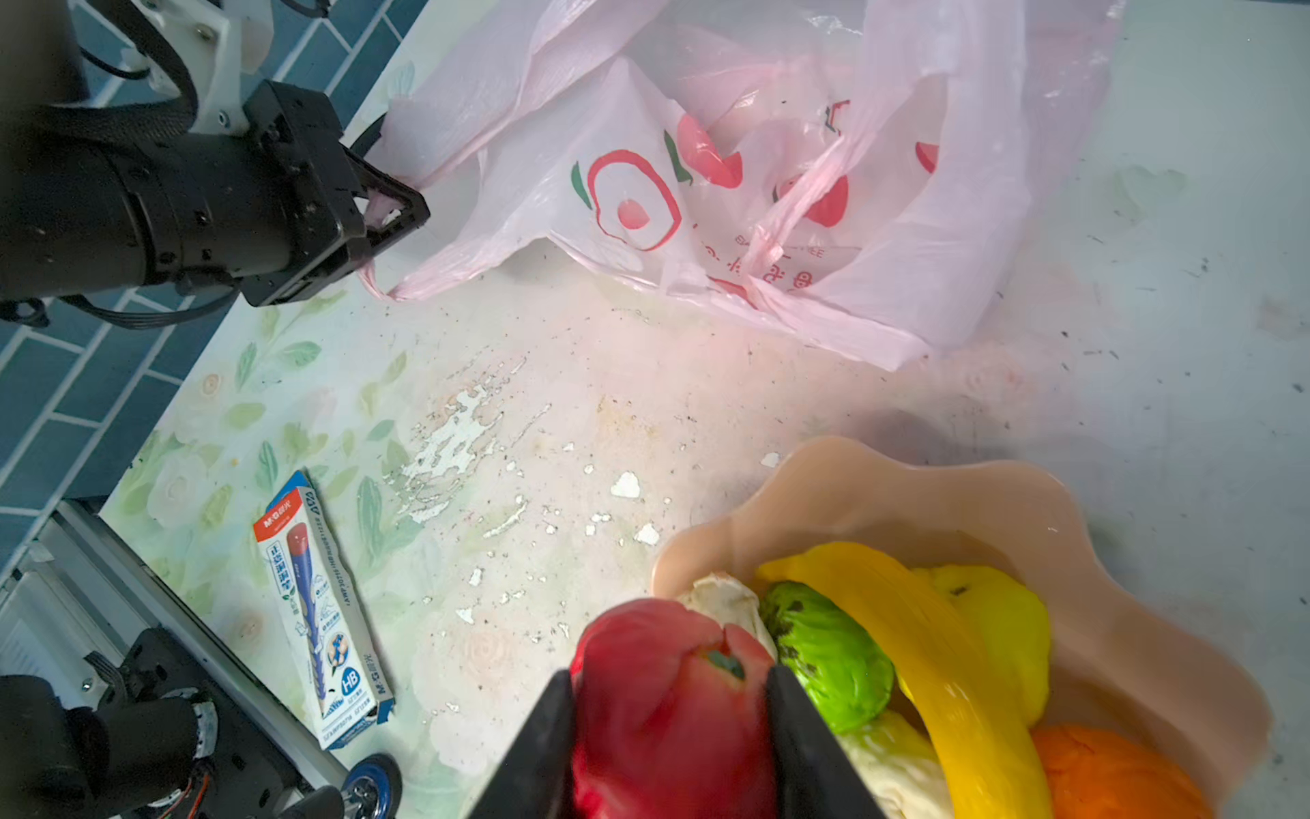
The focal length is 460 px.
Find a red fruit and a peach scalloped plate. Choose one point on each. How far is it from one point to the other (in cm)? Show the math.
Red fruit: pixel (671, 749), depth ~ 7.3 cm
Peach scalloped plate: pixel (1143, 680), depth ~ 19.9 cm
Difference across the image ~ 21.3 cm
Depth difference = 19.9 - 7.3 = 12.6 cm
Distance = sqrt(difference across the image**2 + depth difference**2) = sqrt(21.3**2 + 12.6**2) = 24.7 cm
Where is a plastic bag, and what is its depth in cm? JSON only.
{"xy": [730, 126], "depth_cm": 38.7}
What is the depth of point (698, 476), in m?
0.314
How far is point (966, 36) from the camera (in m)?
0.163
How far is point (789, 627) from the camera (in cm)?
21.0
